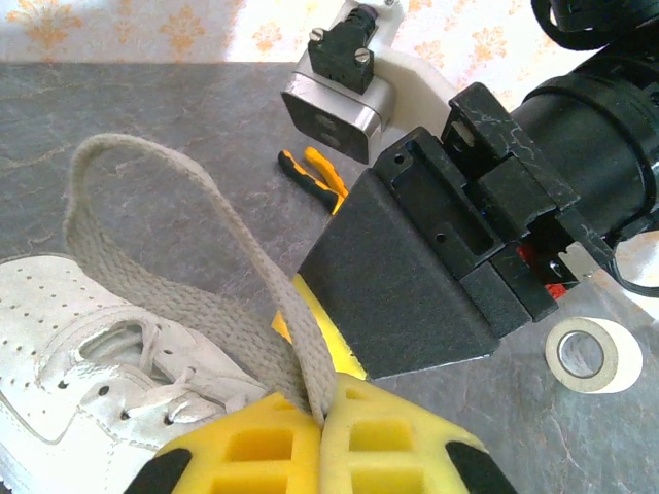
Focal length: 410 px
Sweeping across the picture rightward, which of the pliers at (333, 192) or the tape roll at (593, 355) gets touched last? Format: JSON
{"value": "the tape roll"}
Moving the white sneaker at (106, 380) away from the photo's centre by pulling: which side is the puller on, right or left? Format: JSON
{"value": "left"}
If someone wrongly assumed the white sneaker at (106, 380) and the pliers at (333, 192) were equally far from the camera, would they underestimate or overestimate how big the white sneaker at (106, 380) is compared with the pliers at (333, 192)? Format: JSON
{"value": "overestimate"}
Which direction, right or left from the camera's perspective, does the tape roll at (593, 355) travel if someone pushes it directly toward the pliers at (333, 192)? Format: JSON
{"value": "left"}
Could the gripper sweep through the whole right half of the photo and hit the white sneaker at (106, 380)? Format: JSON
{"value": "no"}
